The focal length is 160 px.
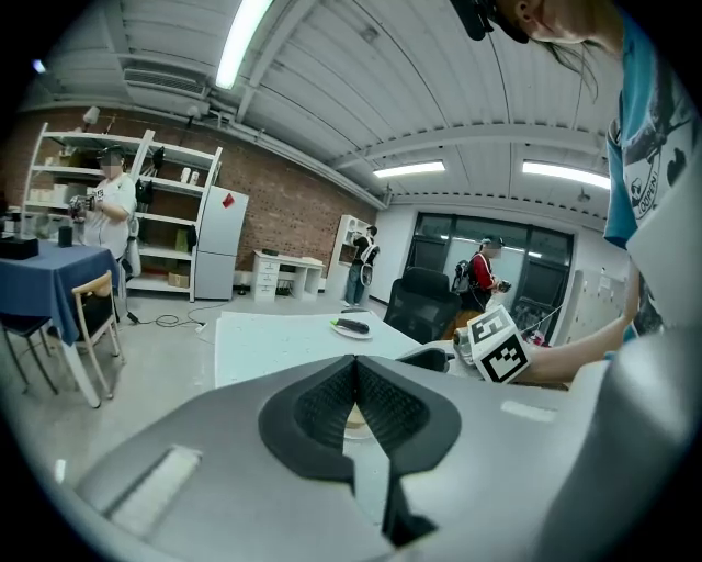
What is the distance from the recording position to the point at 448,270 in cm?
345.3

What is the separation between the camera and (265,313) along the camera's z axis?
209.8 cm

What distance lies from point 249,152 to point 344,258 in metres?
2.811

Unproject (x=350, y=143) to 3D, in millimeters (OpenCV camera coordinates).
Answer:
(-62, -2192, 2314)

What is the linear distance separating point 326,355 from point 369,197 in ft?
12.341

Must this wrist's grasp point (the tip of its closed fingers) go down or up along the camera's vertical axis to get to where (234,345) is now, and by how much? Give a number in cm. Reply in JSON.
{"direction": "down", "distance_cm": 13.3}

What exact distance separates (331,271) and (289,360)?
11.061 feet

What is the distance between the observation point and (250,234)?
2498mm

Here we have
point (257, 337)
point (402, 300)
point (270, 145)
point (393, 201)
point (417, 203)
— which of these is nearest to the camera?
point (257, 337)

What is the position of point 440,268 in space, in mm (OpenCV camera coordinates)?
(1984, -163, 3557)

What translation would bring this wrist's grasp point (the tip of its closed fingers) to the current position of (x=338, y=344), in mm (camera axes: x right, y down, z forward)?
(-62, 181, 427)

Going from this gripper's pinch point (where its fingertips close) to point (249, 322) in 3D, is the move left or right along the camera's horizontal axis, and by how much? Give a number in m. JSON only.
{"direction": "left", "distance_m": 0.360}

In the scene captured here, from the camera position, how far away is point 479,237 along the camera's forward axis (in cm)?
302.1

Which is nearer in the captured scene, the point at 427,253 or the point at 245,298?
the point at 245,298

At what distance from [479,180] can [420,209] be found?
64.09 inches

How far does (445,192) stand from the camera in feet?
10.124

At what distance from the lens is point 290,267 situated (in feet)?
10.143

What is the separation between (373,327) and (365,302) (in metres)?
3.122

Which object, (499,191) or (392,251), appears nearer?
(499,191)

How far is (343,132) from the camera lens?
6.743 feet

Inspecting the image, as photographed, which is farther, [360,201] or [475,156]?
[360,201]

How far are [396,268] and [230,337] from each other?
3.903 metres

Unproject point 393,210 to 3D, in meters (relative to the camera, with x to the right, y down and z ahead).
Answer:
(1.038, -1.738, 4.172)

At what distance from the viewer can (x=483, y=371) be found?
0.480ft

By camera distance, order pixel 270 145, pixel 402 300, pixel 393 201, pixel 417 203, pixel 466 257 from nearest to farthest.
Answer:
pixel 402 300, pixel 270 145, pixel 466 257, pixel 417 203, pixel 393 201

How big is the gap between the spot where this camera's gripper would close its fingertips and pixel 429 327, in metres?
1.074

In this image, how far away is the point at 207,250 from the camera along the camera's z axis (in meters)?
1.680
